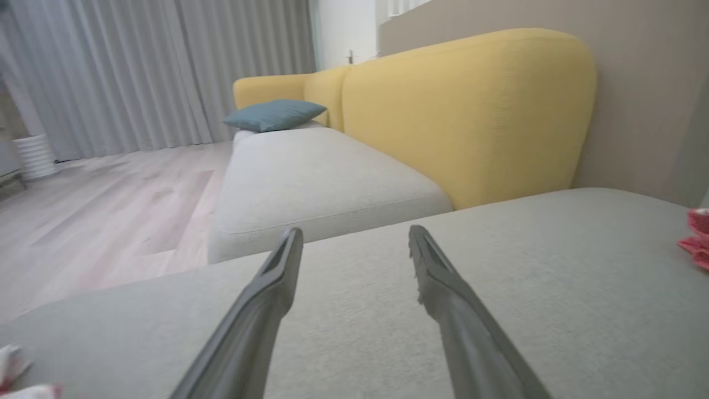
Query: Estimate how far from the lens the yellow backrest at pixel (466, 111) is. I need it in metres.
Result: It's about 0.61 meters away.
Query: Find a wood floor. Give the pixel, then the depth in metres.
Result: (83, 204), 1.63 meters
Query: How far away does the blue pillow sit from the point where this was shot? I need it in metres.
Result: 1.55 meters, roughly.
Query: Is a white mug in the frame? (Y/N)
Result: N
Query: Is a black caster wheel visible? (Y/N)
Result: N
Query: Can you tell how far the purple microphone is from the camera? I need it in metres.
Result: I can't find the purple microphone in this picture.
